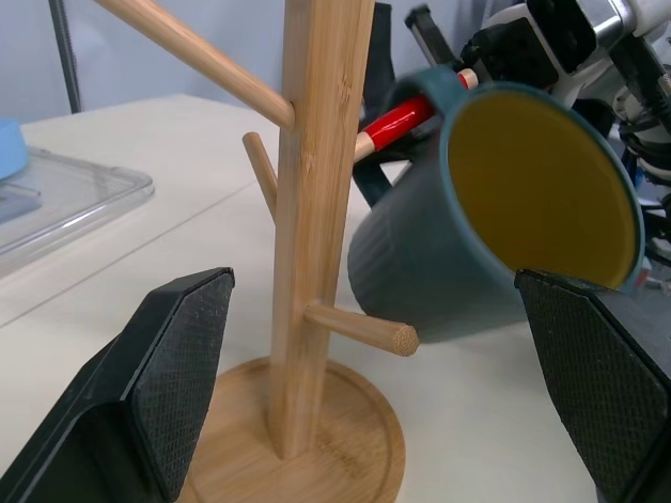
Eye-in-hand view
* **depth of the surface at (213,370):** 0.087 metres
* **the surface at (517,110) observed depth:** 0.173 metres
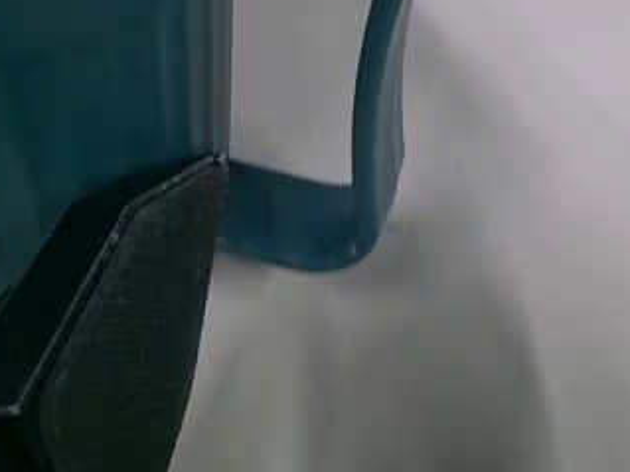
* **depth of the surface at (550,425):** 0.131 metres
* **the surface at (506,287) observed depth:** 0.149 metres
